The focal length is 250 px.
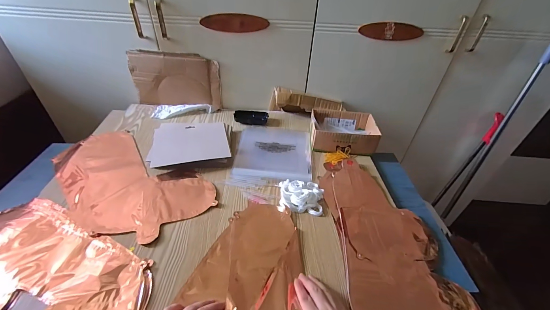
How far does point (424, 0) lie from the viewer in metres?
0.699

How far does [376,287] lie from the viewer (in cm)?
42.9

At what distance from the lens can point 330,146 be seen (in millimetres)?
697

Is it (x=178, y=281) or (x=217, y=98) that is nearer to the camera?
(x=178, y=281)

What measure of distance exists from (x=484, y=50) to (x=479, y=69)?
0.228 feet

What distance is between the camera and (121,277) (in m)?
0.419

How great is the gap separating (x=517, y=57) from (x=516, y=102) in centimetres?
15.8

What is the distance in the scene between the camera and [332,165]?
2.186ft

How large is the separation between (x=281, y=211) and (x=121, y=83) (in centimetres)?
102.1

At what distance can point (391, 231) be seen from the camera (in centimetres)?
50.7

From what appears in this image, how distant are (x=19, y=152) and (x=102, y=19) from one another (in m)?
0.618

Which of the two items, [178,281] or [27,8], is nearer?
[178,281]

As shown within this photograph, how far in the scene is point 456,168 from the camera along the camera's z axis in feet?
3.657

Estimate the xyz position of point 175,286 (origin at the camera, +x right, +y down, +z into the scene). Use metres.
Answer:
(-0.168, 0.222, 0.417)

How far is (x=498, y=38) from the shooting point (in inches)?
35.35

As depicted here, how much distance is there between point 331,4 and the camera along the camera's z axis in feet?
2.329

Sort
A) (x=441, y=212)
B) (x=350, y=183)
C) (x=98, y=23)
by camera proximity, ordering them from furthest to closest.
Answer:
(x=441, y=212) > (x=98, y=23) > (x=350, y=183)

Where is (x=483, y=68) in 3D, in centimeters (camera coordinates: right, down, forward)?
(80.4, -33.5, 95.6)

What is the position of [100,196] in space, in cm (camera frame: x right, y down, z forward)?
(-39.3, 9.4, 55.8)

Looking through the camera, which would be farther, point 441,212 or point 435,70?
point 441,212

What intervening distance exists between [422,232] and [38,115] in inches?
50.45

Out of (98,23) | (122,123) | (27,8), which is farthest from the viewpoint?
(98,23)

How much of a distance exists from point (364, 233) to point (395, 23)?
2.040 feet
